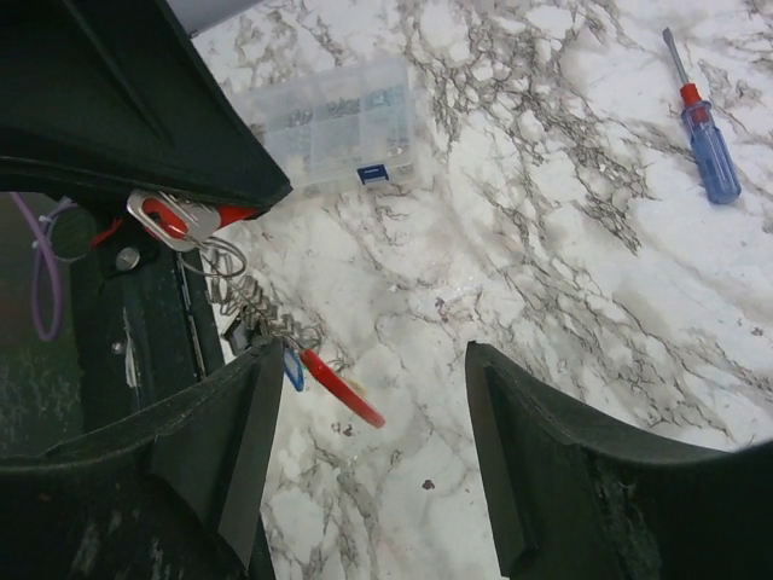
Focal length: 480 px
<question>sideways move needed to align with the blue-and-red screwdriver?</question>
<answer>28.0 centimetres to the right</answer>
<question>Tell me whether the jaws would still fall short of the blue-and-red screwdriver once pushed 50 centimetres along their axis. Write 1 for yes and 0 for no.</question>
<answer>0</answer>
